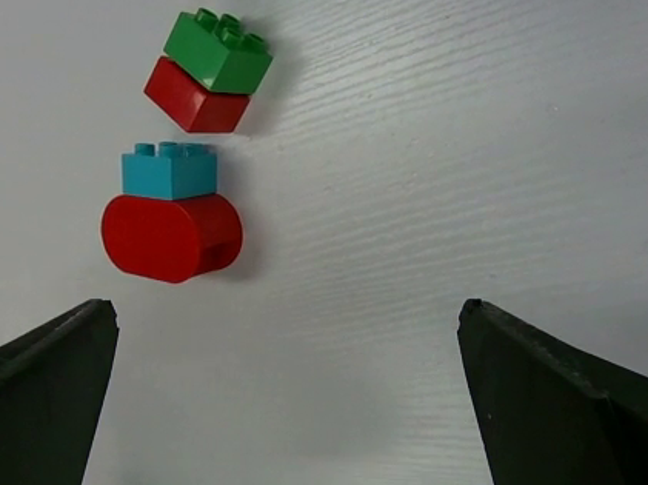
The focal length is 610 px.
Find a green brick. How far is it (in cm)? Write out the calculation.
Pixel: (225, 57)
Endpoints: (177, 18), (259, 83)
Span in the image = sqrt((259 - 177)^2 + (83 - 18)^2) = 105 px
Actual span: about 4.3 cm
Distance = focal length * actual span / span in the image = 610 * 4.3 / 105 = 25.0 cm
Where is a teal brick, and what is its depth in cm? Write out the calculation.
Pixel: (182, 170)
Endpoints: (122, 170), (216, 170)
Span in the image = 216 - 122 = 94 px
Actual span: about 4.3 cm
Distance = focal length * actual span / span in the image = 610 * 4.3 / 94 = 27.9 cm
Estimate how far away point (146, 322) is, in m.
0.333
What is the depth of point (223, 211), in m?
0.282
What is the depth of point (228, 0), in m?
0.273
